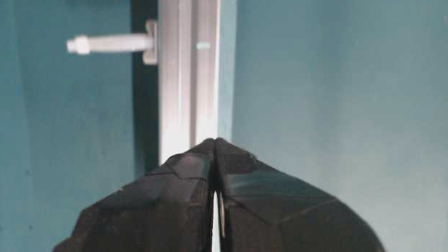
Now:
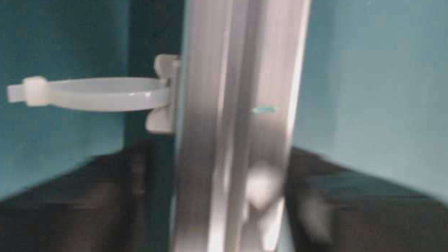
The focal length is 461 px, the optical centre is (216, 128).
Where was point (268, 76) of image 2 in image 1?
[206, 32]
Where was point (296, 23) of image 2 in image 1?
[217, 6]
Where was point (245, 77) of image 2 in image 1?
[195, 33]
